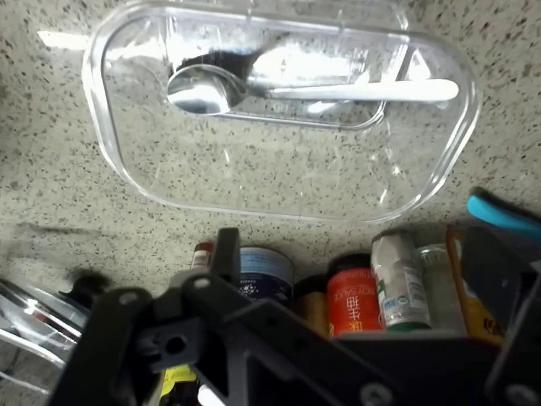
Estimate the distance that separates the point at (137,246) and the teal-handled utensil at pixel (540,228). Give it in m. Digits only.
0.394

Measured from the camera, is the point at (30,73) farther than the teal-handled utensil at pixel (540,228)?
no

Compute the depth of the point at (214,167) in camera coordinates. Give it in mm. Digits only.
351

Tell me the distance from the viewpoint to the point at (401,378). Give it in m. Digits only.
0.083

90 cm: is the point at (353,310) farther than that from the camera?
no

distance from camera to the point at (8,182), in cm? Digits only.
37.6

